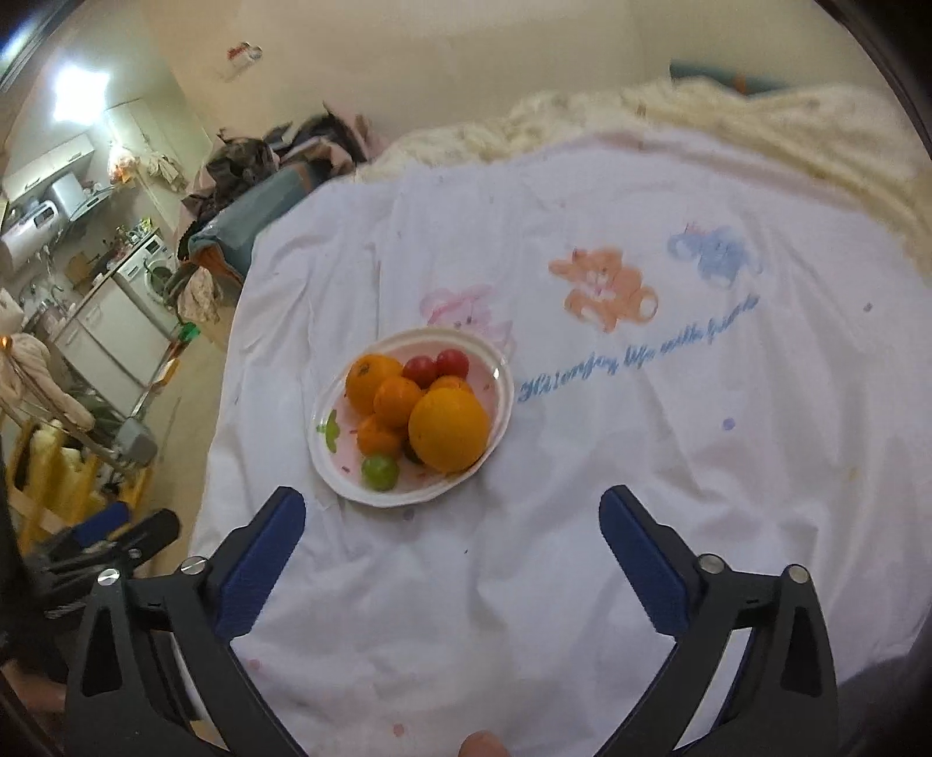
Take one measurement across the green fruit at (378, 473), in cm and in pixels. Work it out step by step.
Actual size ≈ 3.3 cm
Edge pixels: (360, 473), (399, 473)
Apparent size = 399 − 360 = 39 px
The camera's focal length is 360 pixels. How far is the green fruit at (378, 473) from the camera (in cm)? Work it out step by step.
Depth = focal length × actual size ÷ apparent size = 360 × 3.3 ÷ 39 = 30.5 cm
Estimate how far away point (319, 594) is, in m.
0.238
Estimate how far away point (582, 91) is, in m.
1.033
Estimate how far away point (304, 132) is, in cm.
101.9
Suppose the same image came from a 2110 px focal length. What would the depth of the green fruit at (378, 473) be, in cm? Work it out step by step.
Depth = focal length × actual size ÷ apparent size = 2110 × 3.3 ÷ 39 = 178.5 cm
